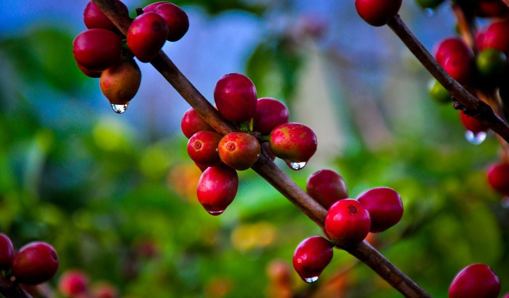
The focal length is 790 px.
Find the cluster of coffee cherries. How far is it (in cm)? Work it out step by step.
Position in the image: (242, 141)
Edges: (197, 186), (285, 106)
Size in the image = √((285 - 197)² + (186 - 106)²) = 119 px
Real size ≈ 3.6 cm
Depth = focal length × real size / size in the image = 790 × 3.6 / 119 = 23.9 cm
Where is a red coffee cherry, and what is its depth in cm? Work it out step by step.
Position in the image: (217, 188)
Edges: (209, 212), (226, 165)
Size in the image = √((226 - 209)² + (212 - 165)²) = 50 px
Real size ≈ 1.5 cm
Depth = focal length × real size / size in the image = 790 × 1.5 / 50 = 23.7 cm
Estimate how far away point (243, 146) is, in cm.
22.5
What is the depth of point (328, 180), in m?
0.255
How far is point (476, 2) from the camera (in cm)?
28.4
